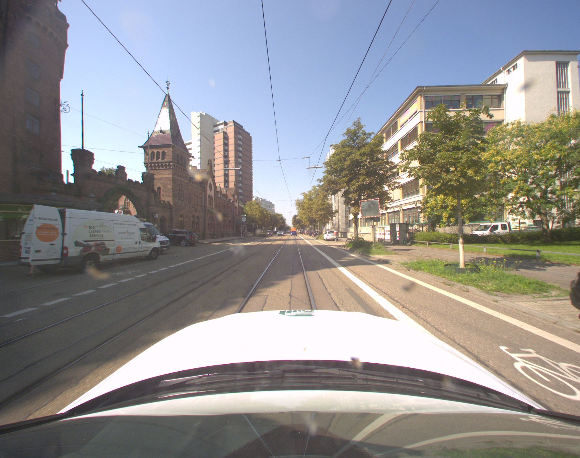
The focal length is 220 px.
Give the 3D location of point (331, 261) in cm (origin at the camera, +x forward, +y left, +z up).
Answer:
(1062, -185, -162)

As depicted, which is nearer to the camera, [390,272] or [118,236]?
[390,272]

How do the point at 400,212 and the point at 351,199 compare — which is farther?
the point at 400,212

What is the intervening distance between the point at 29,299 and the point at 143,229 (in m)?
6.93

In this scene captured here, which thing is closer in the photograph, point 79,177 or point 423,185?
point 423,185

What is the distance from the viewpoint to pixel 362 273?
749 cm

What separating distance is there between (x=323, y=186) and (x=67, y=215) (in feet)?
48.7

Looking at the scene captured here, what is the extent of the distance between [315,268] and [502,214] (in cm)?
1383

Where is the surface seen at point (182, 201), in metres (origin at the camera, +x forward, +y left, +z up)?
(28.59, 14.64, 3.36)

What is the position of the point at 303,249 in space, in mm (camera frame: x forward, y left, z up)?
(17600, -770, -1713)

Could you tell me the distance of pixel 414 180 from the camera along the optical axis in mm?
7744

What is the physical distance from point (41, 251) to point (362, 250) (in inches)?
603

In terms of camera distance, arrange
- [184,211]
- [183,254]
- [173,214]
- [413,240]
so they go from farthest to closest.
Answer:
[184,211]
[173,214]
[413,240]
[183,254]

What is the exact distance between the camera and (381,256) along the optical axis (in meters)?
12.0

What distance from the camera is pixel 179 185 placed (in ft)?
92.1

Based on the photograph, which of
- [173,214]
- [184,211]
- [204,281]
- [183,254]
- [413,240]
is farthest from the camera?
[184,211]

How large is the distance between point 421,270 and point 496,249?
27.1 feet

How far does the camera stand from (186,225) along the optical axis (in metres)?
29.2

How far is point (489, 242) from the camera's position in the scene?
16.6 m

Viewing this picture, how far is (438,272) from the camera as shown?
690cm

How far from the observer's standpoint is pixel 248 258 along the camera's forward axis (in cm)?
1236

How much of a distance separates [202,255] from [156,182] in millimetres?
17605

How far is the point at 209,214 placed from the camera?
36.9 metres
